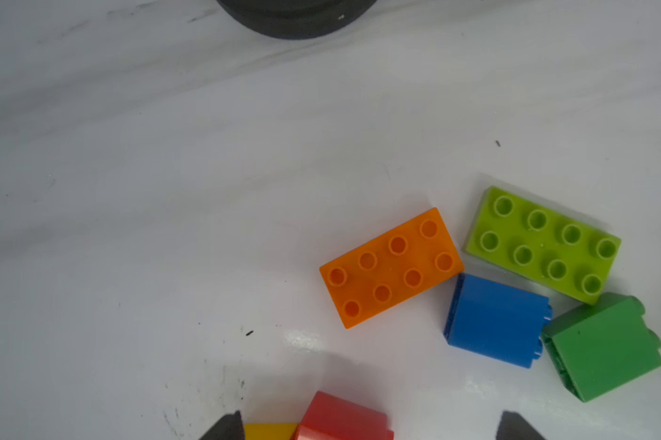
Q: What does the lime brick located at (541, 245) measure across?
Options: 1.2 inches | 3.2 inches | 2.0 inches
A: 1.2 inches
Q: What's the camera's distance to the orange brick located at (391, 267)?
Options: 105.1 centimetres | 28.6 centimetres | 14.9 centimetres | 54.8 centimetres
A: 14.9 centimetres
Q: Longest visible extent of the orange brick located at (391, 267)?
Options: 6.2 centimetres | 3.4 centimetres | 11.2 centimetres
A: 6.2 centimetres
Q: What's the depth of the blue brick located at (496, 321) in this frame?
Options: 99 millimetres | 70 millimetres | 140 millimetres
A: 140 millimetres
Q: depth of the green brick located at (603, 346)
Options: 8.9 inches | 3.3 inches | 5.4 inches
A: 5.4 inches
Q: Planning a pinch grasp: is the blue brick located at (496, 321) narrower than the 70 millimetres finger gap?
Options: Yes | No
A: Yes
